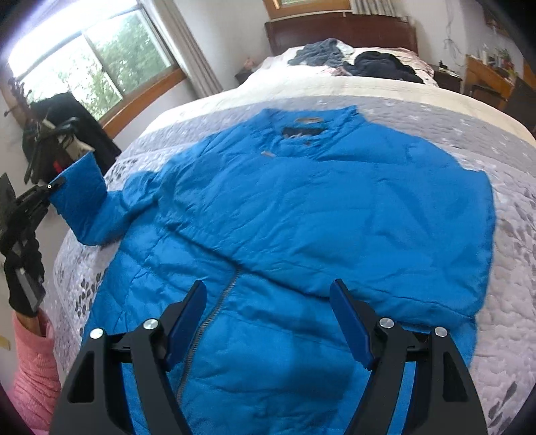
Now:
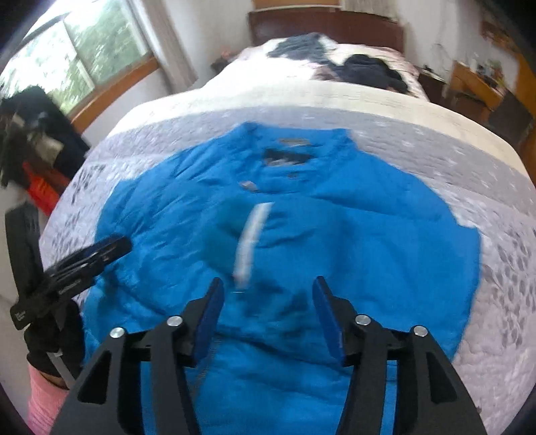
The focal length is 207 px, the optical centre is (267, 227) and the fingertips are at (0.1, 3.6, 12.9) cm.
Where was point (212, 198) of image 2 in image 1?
[235, 164]
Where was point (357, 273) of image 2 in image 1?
[369, 210]
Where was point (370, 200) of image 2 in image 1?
[377, 155]
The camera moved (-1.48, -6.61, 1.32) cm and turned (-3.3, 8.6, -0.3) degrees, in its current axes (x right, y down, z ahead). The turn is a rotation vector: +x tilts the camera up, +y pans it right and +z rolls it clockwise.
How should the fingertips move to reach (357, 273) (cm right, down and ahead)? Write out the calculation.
In image 1: (369, 210)
Lens distortion: too large to triangulate
Depth ≈ 16.8 cm
Right of the camera ≈ 8.0 cm
Down from the camera ≈ 4.1 cm
From the fingertips = (right, down, depth) - fingertips = (8.0, 4.1, 16.8) - (0.1, 3.6, 12.9) = (7.9, 0.5, 3.9) cm
Would the fingertips close on that exact spot? no
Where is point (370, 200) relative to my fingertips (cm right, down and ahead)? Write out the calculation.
In image 1: (377, 155)
Lens distortion: too large to triangulate
Depth ≈ 20.4 cm
Right of the camera ≈ 11.2 cm
Down from the camera ≈ -2.9 cm
From the fingertips = (right, down, depth) - fingertips = (11.2, -2.9, 20.4) - (0.1, 3.6, 12.9) = (11.1, -6.5, 7.5) cm
Would the fingertips close on that exact spot? no
